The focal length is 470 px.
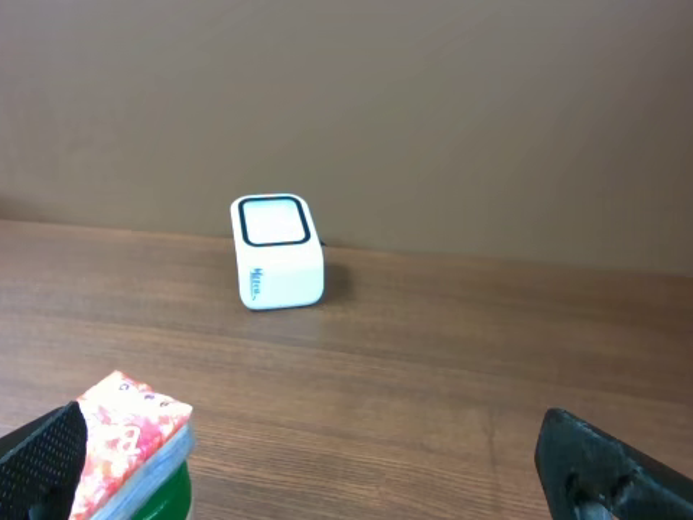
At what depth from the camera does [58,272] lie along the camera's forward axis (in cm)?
53.3

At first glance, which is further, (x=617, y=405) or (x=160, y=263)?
(x=160, y=263)

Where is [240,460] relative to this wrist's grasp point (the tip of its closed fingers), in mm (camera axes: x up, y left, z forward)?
(-100, 65, 216)

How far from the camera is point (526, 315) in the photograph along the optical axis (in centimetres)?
49.8

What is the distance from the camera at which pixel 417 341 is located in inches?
17.60

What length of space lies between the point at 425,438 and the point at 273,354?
15.0 centimetres

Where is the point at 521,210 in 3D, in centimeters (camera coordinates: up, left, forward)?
(6.1, -21.4, 59.0)

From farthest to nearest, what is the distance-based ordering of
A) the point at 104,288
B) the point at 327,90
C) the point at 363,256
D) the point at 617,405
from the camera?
1. the point at 363,256
2. the point at 327,90
3. the point at 104,288
4. the point at 617,405

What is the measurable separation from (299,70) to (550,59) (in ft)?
0.904

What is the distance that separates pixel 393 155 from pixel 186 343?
328 mm

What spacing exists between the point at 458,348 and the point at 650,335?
19.7cm

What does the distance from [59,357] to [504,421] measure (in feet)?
1.227

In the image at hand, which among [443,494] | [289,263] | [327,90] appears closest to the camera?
[443,494]

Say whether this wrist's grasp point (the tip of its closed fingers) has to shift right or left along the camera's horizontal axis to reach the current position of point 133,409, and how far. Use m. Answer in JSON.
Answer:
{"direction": "left", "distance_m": 0.085}

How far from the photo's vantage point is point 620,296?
548 mm

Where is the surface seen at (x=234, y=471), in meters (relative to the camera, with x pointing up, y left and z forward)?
(-0.139, 0.074, 0.302)

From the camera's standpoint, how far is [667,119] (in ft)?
1.733

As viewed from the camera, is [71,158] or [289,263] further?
[71,158]

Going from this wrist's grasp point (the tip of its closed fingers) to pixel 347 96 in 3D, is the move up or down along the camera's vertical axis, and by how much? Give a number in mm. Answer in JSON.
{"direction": "up", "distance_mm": 228}

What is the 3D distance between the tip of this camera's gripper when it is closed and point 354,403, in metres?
0.284

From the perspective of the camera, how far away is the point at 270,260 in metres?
0.465

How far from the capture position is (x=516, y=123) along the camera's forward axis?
0.547 metres

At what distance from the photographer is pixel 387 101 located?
552 mm

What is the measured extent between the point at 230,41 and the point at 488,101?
30.7 centimetres

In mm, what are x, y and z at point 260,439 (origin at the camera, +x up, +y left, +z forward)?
(-127, 61, 328)

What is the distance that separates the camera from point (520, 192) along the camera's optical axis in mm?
581

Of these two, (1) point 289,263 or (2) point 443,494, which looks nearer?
(2) point 443,494
